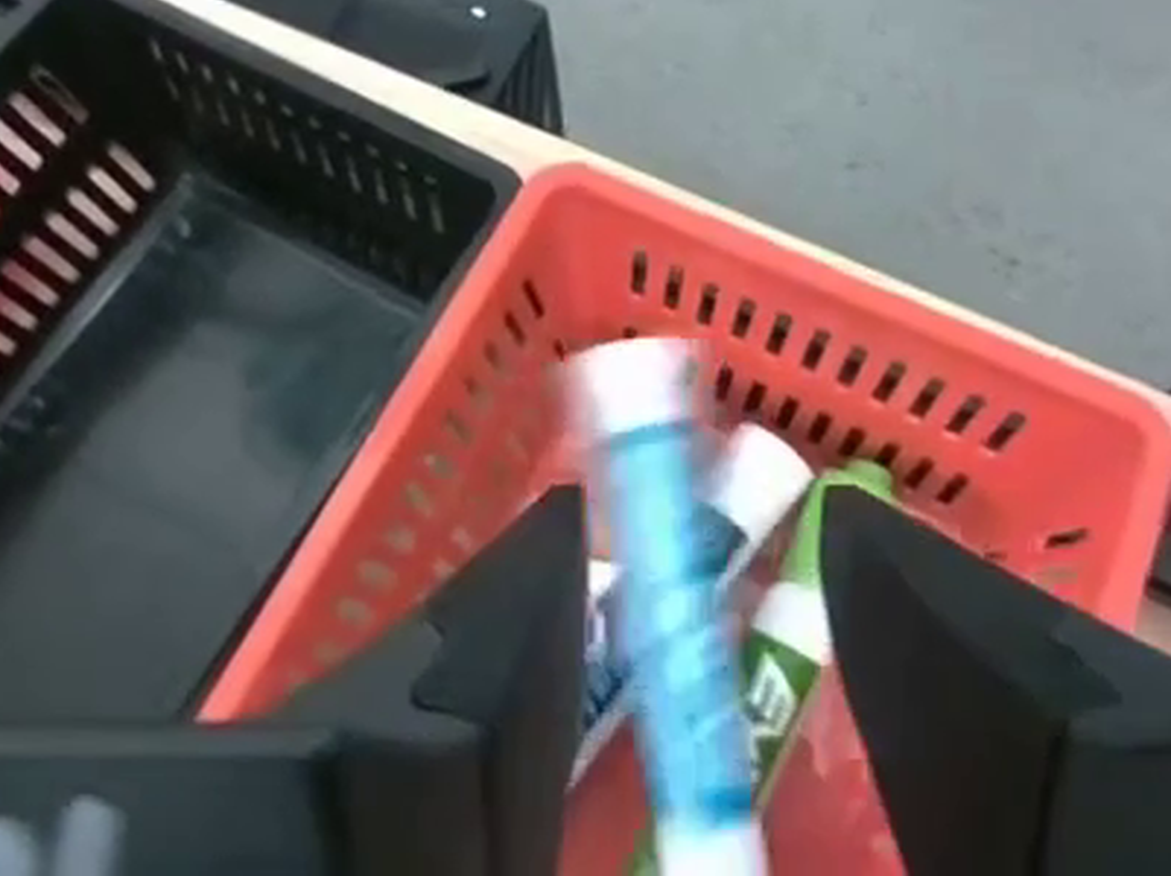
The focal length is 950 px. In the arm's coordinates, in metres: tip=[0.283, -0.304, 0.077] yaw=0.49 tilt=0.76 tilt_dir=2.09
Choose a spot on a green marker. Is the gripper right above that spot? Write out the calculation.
Green marker: pixel (789, 638)
Spot straight below the gripper: (675, 615)
Gap right in the image: about 0.018 m
Gap up in the image: about -0.007 m
Image right, in the arm's axes = (cos(yaw), sin(yaw)) = (cos(0.49), sin(0.49)) = (0.882, 0.471)
Image up, in the arm's axes = (-sin(yaw), cos(yaw)) = (-0.471, 0.882)
Move = gap right * image right + gap up * image up = 0.018 * (0.882, 0.471) + (-0.007) * (-0.471, 0.882) = (0.019, 0.002) m
Target = tip + move = (0.283, -0.304) + (0.019, 0.002) = (0.302, -0.302) m
Length of the move = sqrt(0.019^2 + 0.002^2) = 0.019 m
Lined up (within 0.02 m)? 0.019 < 0.02, so yes
